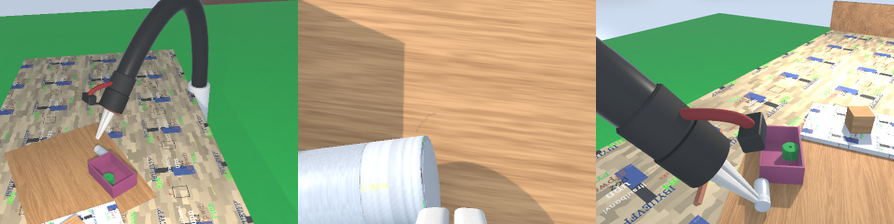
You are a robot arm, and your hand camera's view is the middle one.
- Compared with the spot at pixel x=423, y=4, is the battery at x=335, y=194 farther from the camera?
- No
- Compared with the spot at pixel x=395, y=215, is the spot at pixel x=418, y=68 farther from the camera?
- Yes
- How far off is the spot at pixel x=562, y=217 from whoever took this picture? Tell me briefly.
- About 15.9cm from the camera.
